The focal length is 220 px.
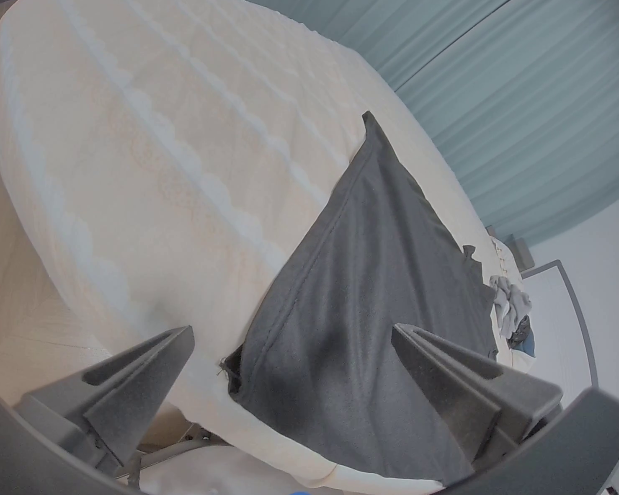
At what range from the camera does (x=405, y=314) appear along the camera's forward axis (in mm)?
204

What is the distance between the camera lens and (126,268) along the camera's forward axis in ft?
0.27

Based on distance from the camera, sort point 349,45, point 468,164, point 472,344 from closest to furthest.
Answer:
point 472,344
point 349,45
point 468,164

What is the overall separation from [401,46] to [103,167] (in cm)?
173.4

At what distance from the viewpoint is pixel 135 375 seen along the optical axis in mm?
51

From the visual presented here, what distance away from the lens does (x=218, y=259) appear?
0.361 ft

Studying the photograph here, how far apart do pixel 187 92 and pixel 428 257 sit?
1.080 ft

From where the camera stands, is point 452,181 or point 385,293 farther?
point 452,181

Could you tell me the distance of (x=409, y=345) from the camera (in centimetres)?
8.3

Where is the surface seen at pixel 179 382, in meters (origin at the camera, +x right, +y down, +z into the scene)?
(-0.061, 0.067, 0.085)

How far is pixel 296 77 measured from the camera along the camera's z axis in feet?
0.82

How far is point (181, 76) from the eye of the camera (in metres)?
0.12

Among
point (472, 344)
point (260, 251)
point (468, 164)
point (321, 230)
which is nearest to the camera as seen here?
point (260, 251)

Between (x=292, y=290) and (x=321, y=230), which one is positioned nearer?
(x=292, y=290)

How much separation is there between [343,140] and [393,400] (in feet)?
0.92

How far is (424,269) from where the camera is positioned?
0.26 m

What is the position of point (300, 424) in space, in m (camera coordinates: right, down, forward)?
(-0.003, 0.104, 0.109)

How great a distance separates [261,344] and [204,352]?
0.03 m

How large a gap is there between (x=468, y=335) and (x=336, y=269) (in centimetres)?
33.0

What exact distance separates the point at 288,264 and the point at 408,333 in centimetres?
7.9

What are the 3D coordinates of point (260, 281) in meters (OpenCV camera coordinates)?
(-0.028, 0.020, 0.122)

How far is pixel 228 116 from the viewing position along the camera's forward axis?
144 millimetres

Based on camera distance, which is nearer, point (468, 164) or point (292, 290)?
point (292, 290)
